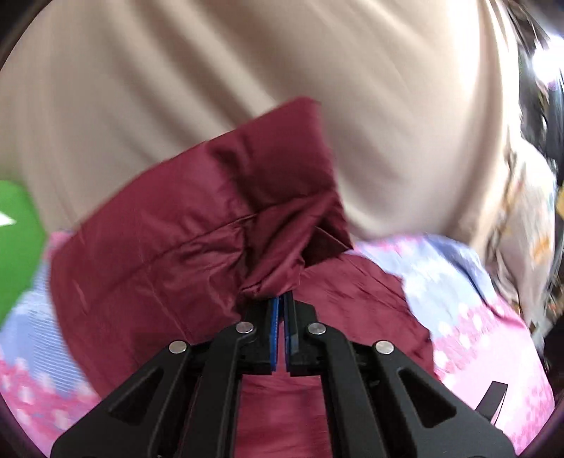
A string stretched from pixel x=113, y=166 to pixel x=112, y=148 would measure 3.2 cm.
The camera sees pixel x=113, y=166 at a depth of 26.2 cm.
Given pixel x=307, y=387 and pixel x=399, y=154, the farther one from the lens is pixel x=399, y=154.
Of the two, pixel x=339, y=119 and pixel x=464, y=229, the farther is pixel x=464, y=229.
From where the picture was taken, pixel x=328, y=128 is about 28.8 cm away.
